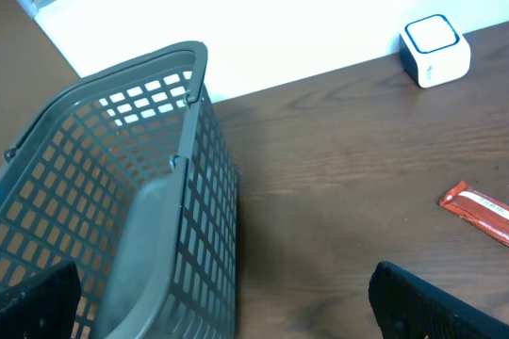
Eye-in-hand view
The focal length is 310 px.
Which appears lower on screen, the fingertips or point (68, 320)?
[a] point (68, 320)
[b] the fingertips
a
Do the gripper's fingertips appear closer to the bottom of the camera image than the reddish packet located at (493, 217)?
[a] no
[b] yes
b
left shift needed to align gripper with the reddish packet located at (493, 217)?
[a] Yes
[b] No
b
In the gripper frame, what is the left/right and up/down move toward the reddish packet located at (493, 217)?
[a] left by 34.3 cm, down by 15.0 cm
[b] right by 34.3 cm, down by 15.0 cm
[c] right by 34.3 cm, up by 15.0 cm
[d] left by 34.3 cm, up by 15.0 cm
b
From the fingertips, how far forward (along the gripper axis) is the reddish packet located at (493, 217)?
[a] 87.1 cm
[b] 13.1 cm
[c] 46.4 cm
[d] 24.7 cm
d
